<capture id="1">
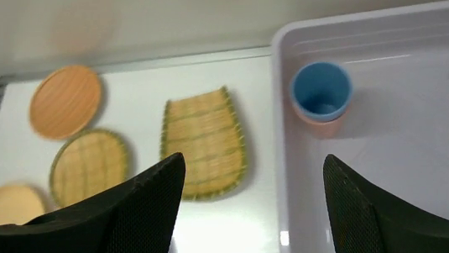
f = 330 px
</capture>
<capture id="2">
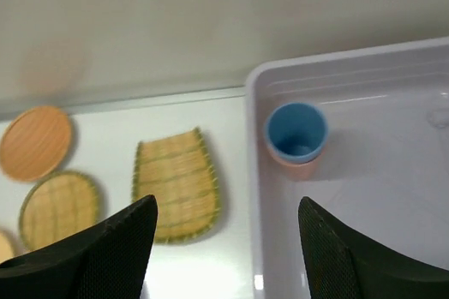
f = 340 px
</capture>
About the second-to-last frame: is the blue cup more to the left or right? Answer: Right.
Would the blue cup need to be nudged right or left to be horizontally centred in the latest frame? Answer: Left.
